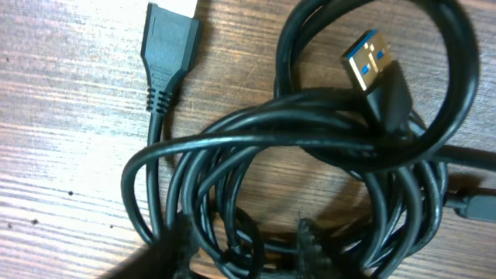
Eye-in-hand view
<question>Shift needed to aim at the blue-tongued USB plug at column 373, row 69, excluding any forward motion? (in centimeters) Round it.</question>
<answer>4 cm to the right and 6 cm up.</answer>
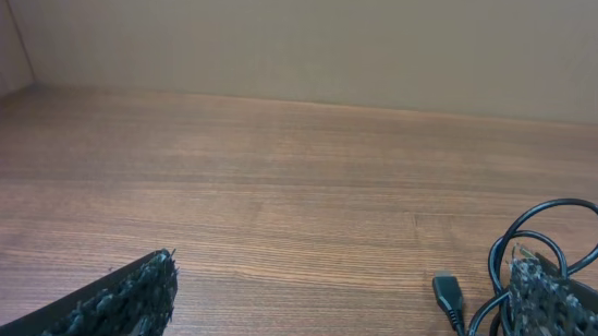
<question>Shift needed to aim at the black plug at column 449, row 298, excluding any forward motion? (in centimeters) Round it.</question>
<answer>8 cm to the right and 16 cm down.</answer>
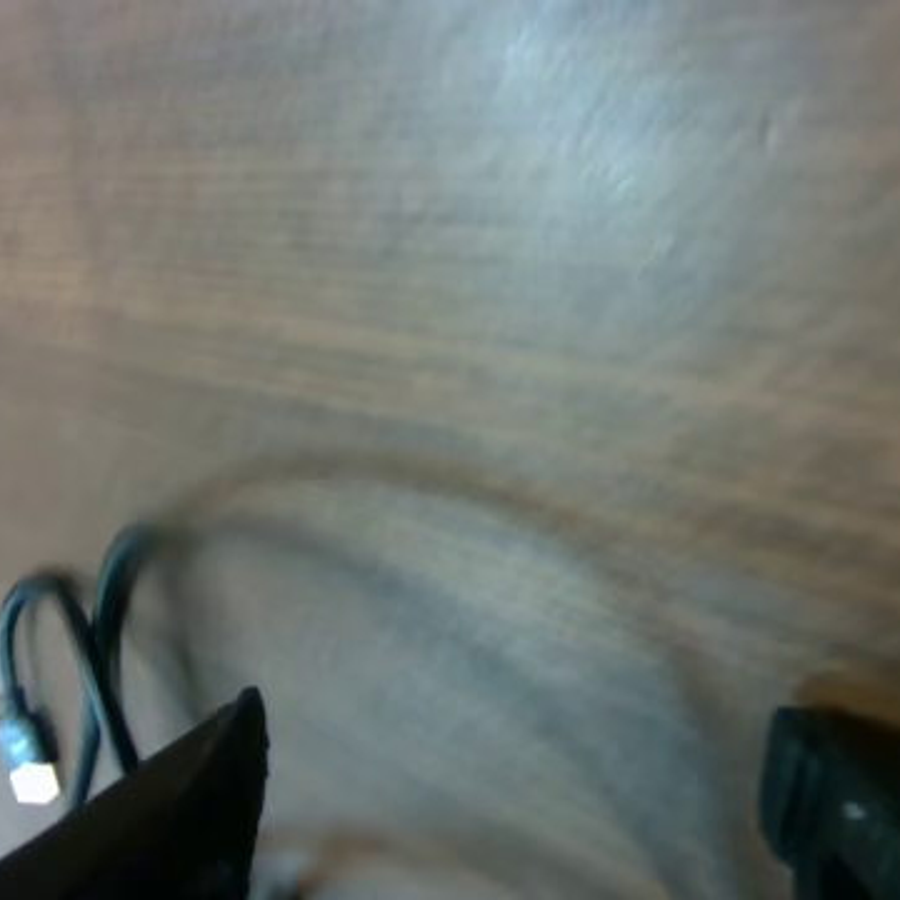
<question>Shift needed to aim at the silver-tipped plug at column 31, row 766, excluding any forward motion? (in centimeters) Round it.</question>
<answer>16 cm to the left and 13 cm down.</answer>
